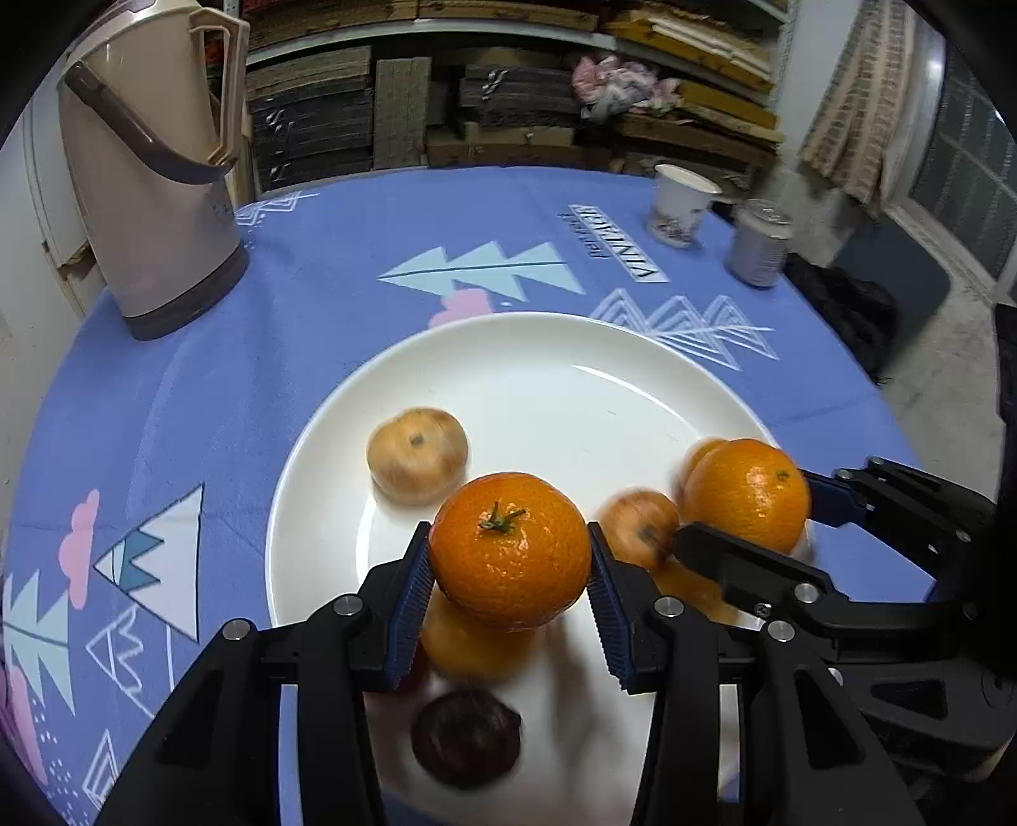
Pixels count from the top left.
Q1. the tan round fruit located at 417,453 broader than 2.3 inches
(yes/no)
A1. No.

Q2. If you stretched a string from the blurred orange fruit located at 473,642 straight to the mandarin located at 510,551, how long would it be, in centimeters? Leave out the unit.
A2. 4.8

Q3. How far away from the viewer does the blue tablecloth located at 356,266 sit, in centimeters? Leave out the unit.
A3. 30.1

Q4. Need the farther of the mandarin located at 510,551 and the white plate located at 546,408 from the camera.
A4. white plate

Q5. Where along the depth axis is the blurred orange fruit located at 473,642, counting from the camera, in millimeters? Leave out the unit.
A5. 113

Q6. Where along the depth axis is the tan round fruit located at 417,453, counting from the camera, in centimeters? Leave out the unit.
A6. 15.9

